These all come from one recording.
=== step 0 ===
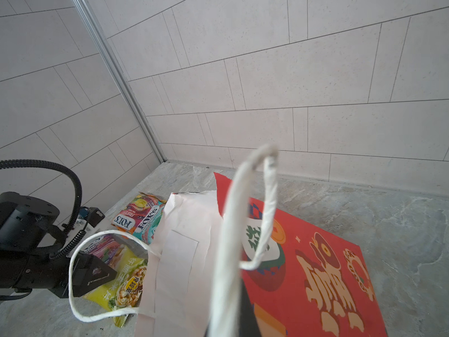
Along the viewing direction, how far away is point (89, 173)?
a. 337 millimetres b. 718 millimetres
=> b
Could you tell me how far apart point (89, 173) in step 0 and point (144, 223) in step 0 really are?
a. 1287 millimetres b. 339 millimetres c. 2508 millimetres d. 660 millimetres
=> b
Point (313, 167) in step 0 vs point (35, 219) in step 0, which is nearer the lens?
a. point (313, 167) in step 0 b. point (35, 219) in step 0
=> b
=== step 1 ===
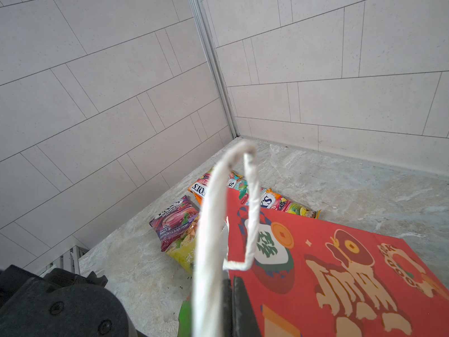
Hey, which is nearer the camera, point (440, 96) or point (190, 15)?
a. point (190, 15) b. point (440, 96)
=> b
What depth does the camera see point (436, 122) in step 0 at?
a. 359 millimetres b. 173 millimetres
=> a
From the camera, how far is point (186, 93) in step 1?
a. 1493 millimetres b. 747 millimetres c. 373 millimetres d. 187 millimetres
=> b
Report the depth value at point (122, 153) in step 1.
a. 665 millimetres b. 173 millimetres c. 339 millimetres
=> a
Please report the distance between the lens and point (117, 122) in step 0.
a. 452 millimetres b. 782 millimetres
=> b
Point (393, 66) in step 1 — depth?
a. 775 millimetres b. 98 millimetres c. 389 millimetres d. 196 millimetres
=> c
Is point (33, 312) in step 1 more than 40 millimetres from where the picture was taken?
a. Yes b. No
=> a
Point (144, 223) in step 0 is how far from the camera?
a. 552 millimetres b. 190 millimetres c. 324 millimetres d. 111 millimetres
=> a
